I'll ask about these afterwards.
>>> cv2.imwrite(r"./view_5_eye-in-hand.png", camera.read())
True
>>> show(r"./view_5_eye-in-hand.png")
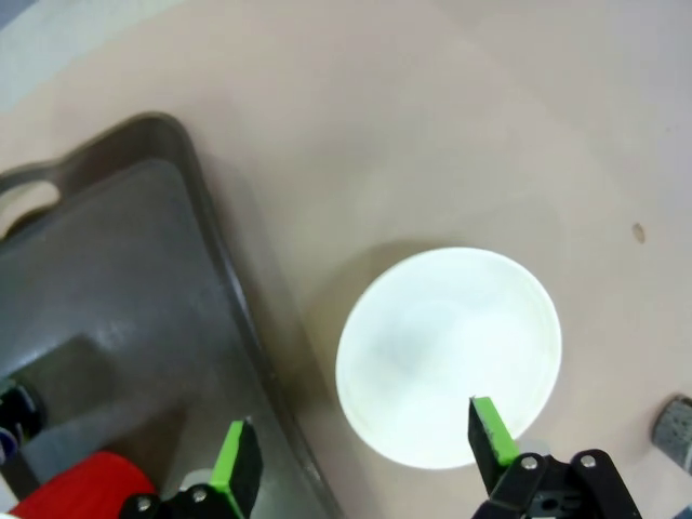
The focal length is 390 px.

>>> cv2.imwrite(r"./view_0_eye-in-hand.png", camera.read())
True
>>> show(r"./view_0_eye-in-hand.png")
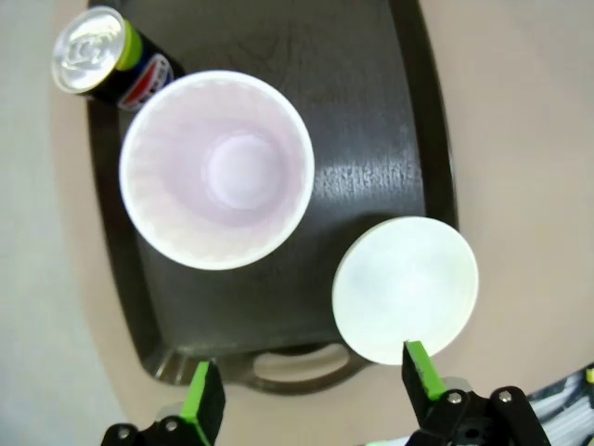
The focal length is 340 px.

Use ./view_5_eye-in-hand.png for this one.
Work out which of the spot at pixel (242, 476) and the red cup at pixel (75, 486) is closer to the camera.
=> the spot at pixel (242, 476)
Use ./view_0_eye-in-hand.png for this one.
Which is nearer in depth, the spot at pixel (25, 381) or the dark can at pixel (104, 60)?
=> the dark can at pixel (104, 60)
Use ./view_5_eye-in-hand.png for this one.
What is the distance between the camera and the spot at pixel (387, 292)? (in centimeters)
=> about 17.3 centimetres
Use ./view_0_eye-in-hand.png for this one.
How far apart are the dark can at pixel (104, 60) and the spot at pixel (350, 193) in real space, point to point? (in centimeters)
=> about 20.0 centimetres
